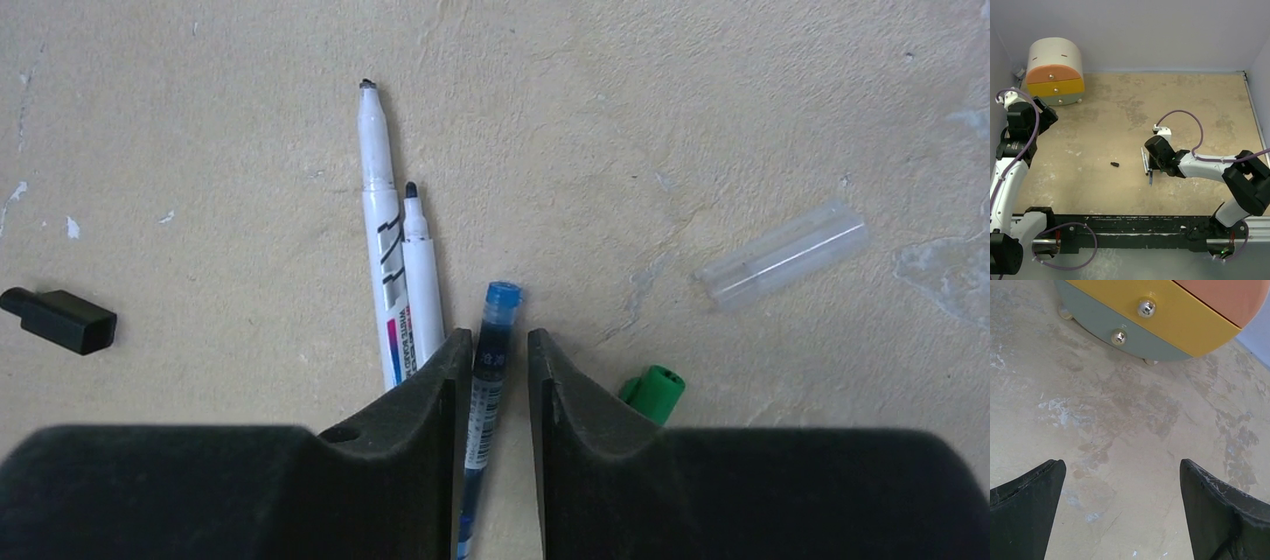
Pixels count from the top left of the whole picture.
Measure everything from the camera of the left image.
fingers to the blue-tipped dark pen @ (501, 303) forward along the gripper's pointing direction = 0.2 inches
